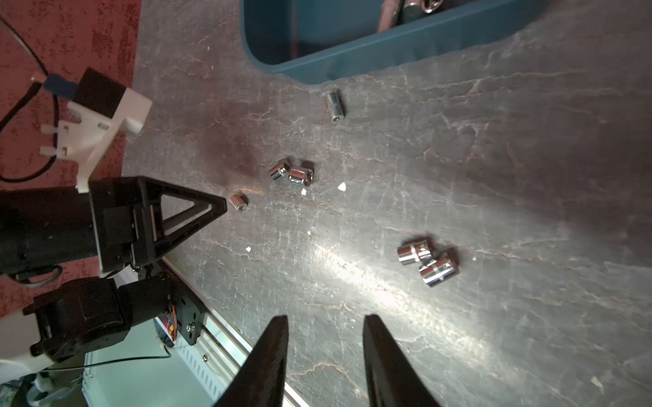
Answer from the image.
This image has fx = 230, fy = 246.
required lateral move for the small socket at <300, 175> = left
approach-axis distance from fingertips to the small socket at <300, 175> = 17 cm
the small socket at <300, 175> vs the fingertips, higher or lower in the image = higher
